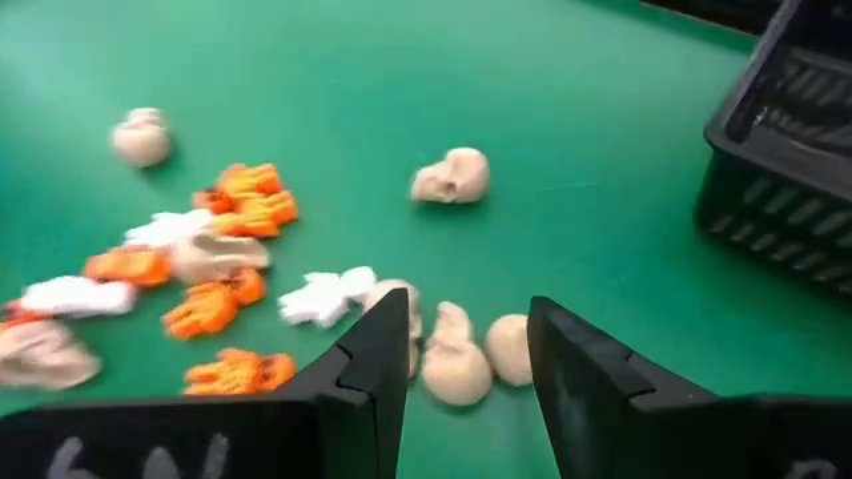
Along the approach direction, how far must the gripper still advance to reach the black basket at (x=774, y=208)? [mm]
36 millimetres.
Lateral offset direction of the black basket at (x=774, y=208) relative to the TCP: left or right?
Right.
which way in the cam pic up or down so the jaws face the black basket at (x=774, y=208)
Up.
